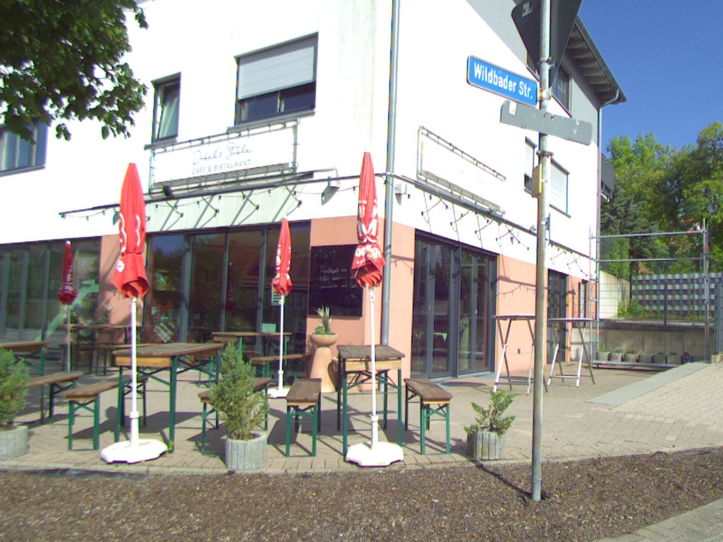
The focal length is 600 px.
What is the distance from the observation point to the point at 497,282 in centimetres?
1244

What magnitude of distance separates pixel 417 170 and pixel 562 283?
8789 millimetres

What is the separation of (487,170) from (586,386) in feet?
15.2

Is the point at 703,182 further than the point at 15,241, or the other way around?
the point at 703,182

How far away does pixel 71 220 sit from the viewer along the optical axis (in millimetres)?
13173

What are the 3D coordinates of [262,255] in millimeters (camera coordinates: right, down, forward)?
(-1599, -246, 9936)

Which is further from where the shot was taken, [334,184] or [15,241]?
[15,241]

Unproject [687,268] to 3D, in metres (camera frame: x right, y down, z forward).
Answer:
(14.02, -0.10, 24.69)

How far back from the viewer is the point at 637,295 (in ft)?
78.0

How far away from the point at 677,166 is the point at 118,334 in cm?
2405

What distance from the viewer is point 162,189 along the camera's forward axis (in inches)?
449

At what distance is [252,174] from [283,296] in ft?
9.48

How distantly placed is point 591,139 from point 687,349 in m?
13.2

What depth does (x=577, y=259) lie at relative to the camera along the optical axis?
679 inches

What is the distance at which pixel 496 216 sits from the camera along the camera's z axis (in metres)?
10.1

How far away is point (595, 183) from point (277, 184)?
1390 centimetres

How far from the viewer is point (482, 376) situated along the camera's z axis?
11436 mm

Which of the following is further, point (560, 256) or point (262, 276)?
point (560, 256)

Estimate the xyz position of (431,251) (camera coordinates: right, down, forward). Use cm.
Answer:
(123, -33, 1037)

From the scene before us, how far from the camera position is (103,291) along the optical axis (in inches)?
483

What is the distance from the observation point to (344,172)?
896cm

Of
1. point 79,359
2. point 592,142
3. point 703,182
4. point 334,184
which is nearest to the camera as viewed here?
point 592,142

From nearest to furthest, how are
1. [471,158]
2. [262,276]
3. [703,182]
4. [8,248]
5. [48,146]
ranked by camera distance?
[262,276] → [471,158] → [48,146] → [8,248] → [703,182]
